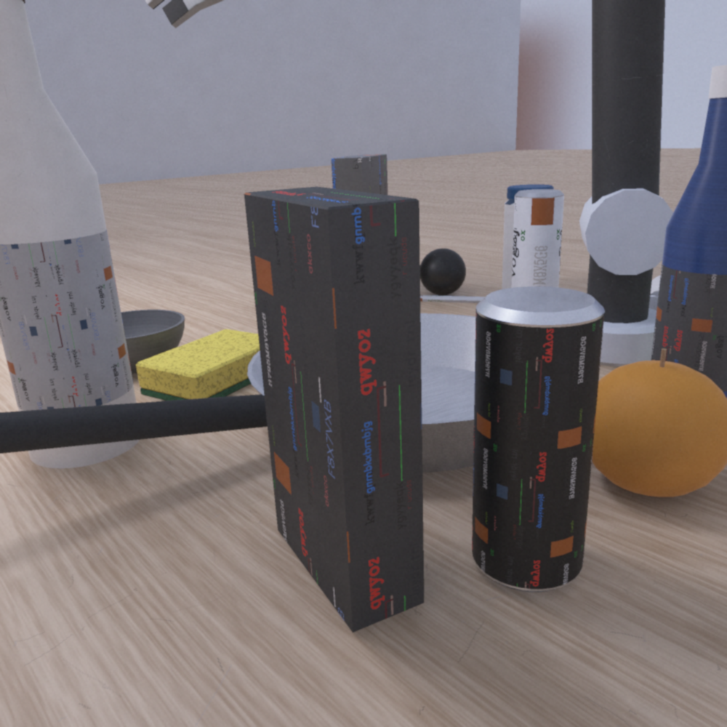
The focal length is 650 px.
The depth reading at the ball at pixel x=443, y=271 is 31.8 inches.
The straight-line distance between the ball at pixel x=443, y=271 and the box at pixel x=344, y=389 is 23.1 inches.
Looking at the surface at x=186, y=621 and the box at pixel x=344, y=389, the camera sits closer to the box at pixel x=344, y=389.
